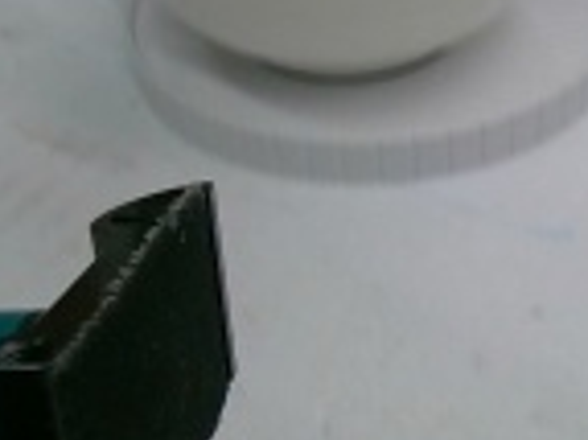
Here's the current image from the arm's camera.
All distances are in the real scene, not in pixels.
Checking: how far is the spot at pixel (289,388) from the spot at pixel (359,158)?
Around 7.6 cm.
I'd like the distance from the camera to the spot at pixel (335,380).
Around 21.0 cm.
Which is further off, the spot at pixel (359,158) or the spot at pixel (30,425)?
The spot at pixel (359,158).
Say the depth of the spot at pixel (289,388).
Around 21.0 cm.
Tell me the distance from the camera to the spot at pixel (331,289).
Around 23.1 cm.
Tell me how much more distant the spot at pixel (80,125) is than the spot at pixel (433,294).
Around 7.2 cm.
